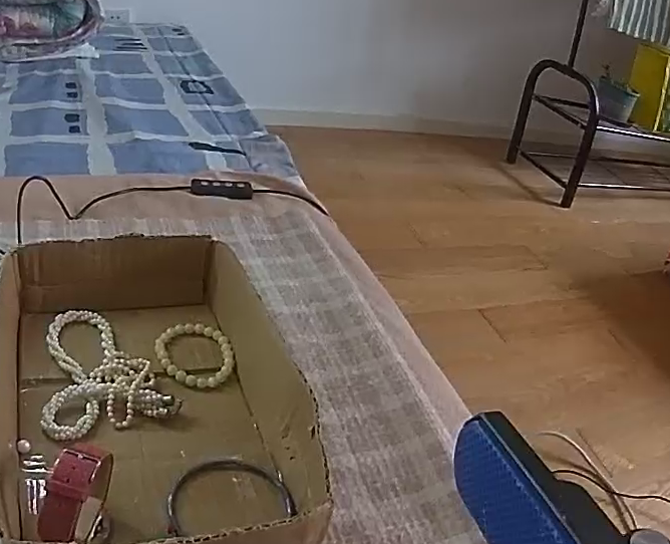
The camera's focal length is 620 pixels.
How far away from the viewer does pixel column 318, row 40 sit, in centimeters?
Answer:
Roughly 178.9 cm
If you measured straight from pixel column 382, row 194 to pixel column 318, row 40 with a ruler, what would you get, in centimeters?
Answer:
Roughly 55.6 cm
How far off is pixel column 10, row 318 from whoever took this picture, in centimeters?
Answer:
Roughly 38.6 cm
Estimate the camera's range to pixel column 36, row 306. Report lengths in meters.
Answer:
Roughly 0.432 m
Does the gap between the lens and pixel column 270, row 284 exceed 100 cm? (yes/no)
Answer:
No
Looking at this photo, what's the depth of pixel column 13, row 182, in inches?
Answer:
Roughly 24.0 in
